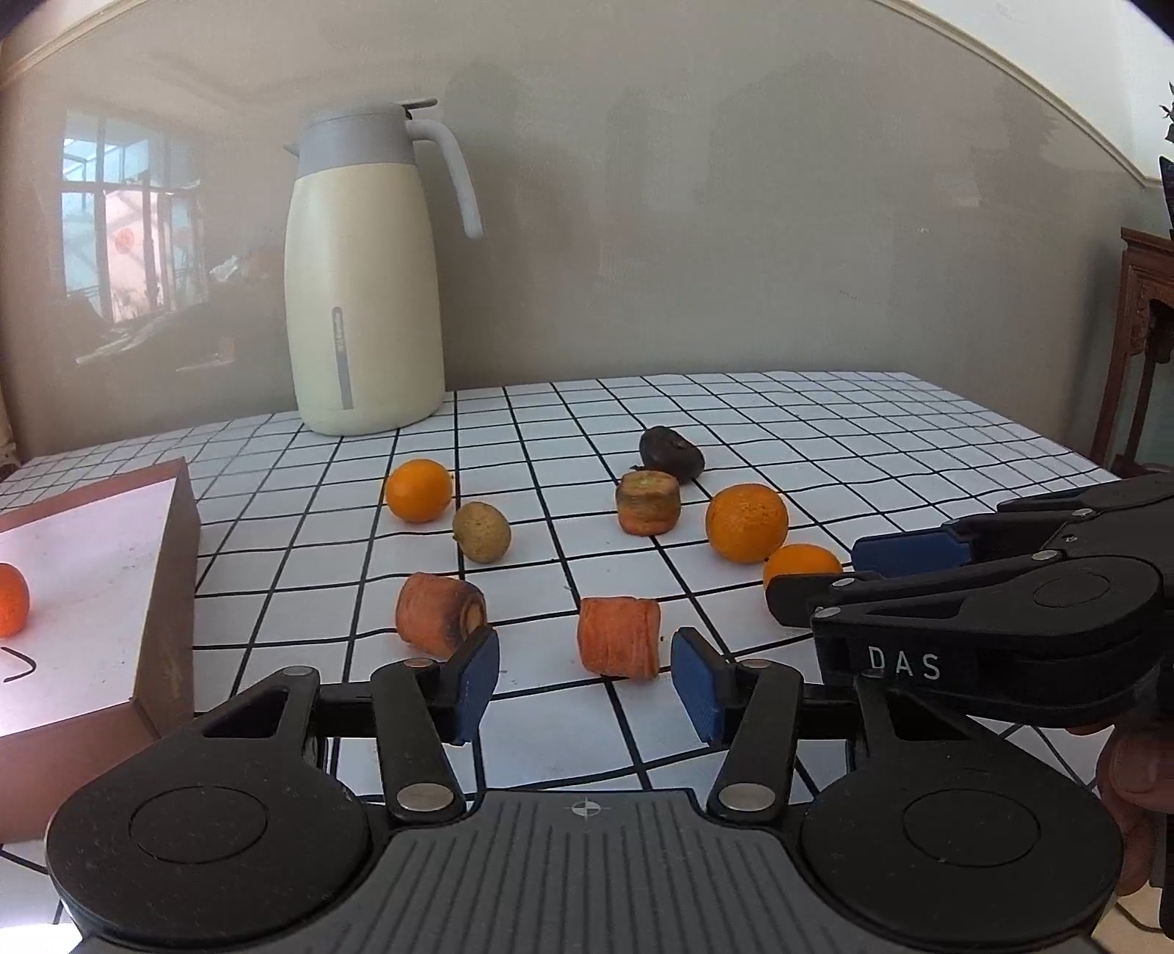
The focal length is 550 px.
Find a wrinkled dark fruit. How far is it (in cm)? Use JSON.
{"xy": [666, 452], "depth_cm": 32.2}
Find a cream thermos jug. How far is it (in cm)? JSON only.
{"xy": [360, 256], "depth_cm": 35.8}
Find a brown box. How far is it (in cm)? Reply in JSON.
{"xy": [132, 577], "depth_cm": 22.4}
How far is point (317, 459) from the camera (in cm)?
37.7
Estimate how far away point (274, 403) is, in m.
0.513
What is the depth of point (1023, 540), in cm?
14.0
